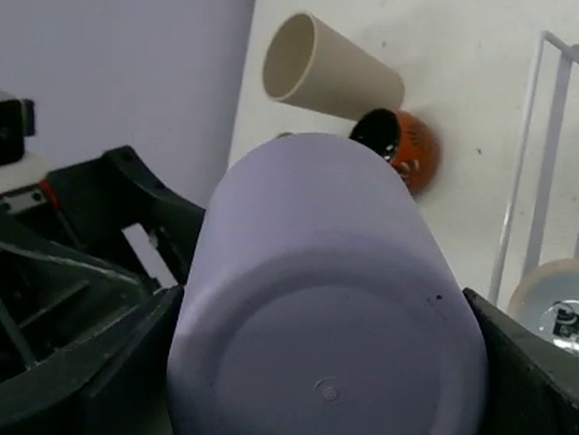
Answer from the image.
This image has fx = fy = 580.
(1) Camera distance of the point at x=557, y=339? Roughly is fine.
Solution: ~0.27 metres.
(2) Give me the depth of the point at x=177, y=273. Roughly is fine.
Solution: ~0.36 metres.
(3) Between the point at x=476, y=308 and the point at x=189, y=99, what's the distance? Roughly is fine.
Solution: ~0.81 metres.
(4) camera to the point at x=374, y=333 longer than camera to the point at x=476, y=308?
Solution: No.
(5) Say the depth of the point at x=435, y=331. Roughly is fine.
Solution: ~0.10 metres.
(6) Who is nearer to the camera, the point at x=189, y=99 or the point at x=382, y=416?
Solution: The point at x=382, y=416.
